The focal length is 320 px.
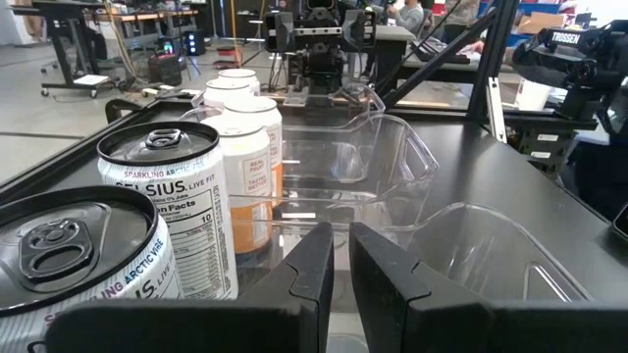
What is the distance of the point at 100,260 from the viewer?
9.0 cm

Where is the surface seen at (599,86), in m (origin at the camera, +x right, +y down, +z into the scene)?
(0.587, -0.194, 0.654)

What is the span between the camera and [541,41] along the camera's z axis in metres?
0.721

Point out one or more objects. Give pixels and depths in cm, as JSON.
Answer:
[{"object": "grey cans", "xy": [162, 197], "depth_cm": 14.0}]

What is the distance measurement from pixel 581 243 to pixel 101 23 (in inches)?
169.66

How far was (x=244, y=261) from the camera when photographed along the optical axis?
11.30 inches

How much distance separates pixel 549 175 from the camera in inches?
30.02

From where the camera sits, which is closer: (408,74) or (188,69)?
(408,74)

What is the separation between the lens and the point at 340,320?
244 millimetres

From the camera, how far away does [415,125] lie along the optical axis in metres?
0.679

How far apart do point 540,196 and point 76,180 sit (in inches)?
24.65

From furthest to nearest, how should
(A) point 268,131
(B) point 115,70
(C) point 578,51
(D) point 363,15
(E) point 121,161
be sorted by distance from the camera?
(B) point 115,70
(C) point 578,51
(D) point 363,15
(A) point 268,131
(E) point 121,161

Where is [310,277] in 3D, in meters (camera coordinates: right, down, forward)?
(-0.001, 0.020, 0.066)

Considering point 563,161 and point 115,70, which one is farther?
point 115,70

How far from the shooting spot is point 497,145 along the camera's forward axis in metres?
0.594

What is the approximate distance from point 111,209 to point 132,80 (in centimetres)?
389.2

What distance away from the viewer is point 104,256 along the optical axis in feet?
0.299

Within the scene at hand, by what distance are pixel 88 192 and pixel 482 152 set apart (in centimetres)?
59.0
